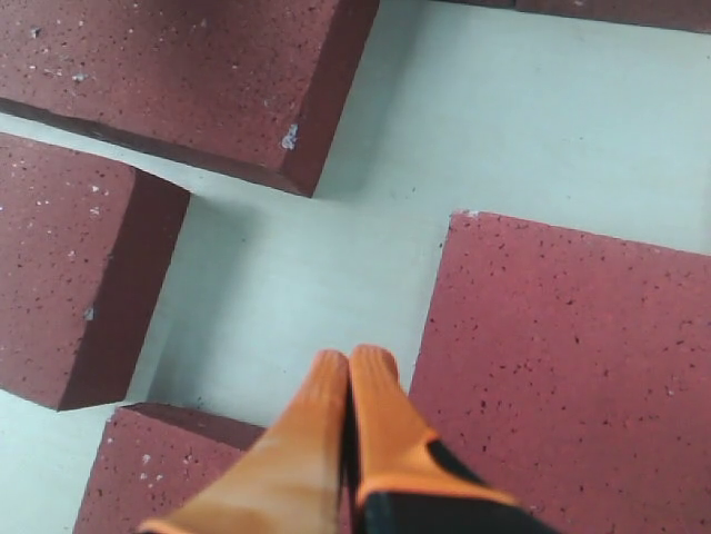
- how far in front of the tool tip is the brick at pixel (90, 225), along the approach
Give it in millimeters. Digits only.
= 154
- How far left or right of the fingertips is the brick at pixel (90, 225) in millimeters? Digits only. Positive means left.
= 126
